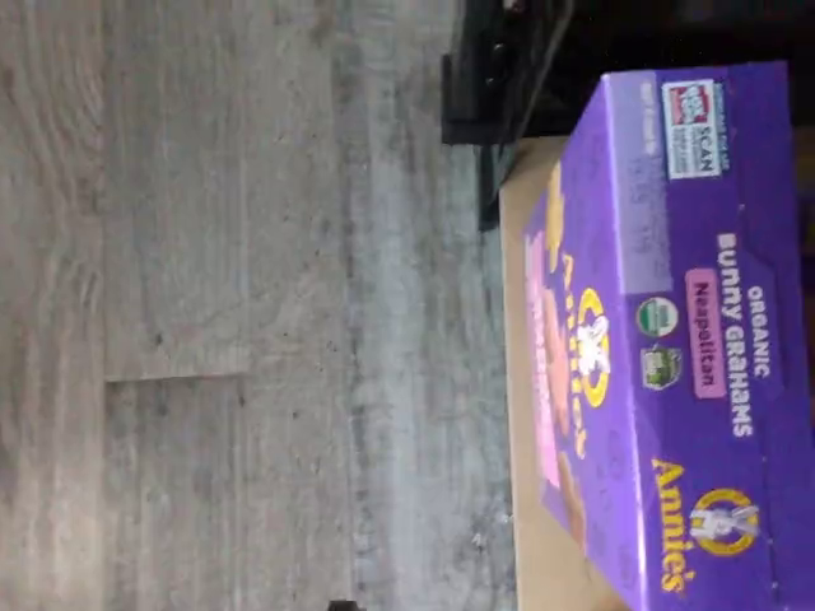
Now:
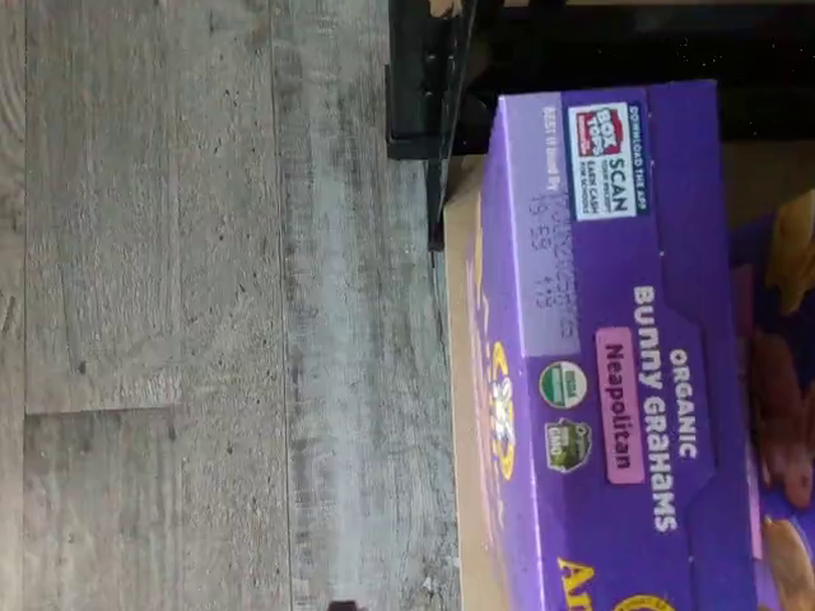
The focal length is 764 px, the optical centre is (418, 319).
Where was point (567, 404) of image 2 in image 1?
[660, 332]
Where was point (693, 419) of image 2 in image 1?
[767, 344]
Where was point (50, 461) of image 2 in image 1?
[128, 425]
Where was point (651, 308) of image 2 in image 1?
[733, 252]
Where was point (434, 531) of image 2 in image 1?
[484, 490]
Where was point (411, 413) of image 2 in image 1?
[462, 381]
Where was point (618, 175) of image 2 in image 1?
[705, 140]
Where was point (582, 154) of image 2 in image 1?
[675, 123]
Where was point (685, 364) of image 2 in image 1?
[761, 299]
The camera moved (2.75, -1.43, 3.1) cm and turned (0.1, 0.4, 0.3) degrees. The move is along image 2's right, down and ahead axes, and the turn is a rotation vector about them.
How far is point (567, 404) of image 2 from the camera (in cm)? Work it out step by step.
Same point in image 1: (660, 332)
Lens distortion: small
With the camera's turn undone = (660, 332) rotated by (-0.1, -0.4, -0.3) degrees = (654, 332)
Shift in x = 654 - 567 = 87 px
Pixels from centre = 654 - 418 = 236 px
Depth = (focal length * move right - pixels from centre * move ahead) / shift = (764 * 2.75 - 236 * 3.1) / 87 = (2101 - 731.6) / 87 = 1369.4 / 87 = 15.7 cm
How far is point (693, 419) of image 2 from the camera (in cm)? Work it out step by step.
Same point in image 1: (767, 344)
Lens distortion: small
With the camera's turn undone = (767, 344) rotated by (-0.1, -0.4, -0.3) degrees = (761, 343)
Shift in y = 343 - 419 = -76 px
Pixels from centre = 343 - 319 = 24 px
Depth = (focal length * move down - pixels from centre * move ahead) / shift = (764 * (-1.43) - 24 * 3.1) / (-76) = (-1092.52 - 74.4) / (-76) = -1166.92 / (-76) = 15.4 cm
